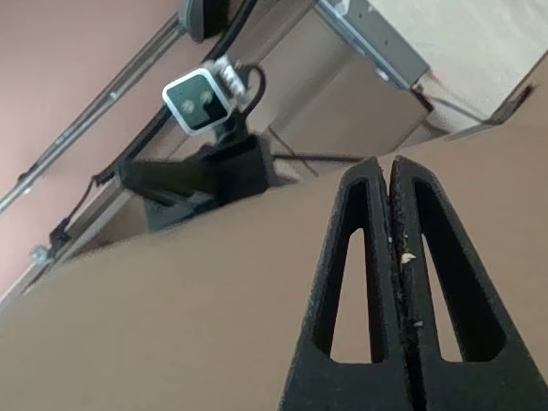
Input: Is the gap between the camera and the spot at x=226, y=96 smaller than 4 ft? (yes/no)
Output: yes
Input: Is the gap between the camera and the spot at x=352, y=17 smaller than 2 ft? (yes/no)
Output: no
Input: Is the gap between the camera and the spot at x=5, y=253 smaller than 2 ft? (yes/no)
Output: no
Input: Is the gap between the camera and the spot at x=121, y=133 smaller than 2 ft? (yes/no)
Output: no
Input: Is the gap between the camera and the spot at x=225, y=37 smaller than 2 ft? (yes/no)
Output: no
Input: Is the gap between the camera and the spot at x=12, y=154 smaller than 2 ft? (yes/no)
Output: no
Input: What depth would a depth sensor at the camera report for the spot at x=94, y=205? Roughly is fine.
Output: Depth: 4 ft.
